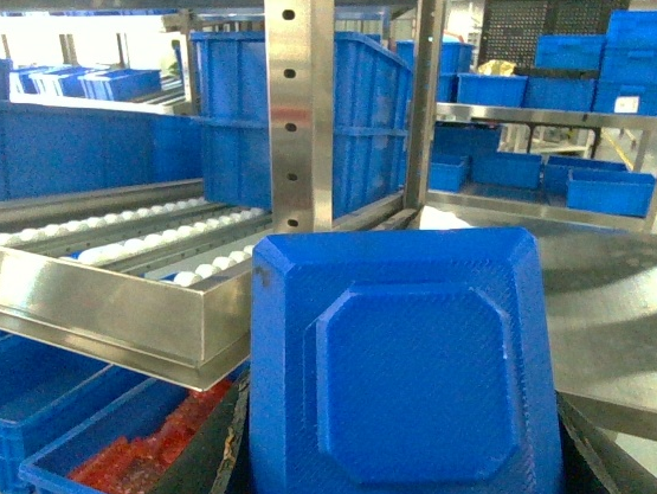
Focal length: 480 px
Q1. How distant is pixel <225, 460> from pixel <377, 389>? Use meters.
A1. Around 0.023 m.

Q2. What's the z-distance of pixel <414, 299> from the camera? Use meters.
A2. Around 0.066 m.

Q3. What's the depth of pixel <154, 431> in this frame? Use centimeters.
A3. Around 101.5 cm.

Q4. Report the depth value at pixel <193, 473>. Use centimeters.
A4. Around 6.3 cm.

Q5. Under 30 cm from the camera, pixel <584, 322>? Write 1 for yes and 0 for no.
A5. 0

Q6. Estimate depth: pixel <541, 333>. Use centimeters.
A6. Around 7.1 cm.

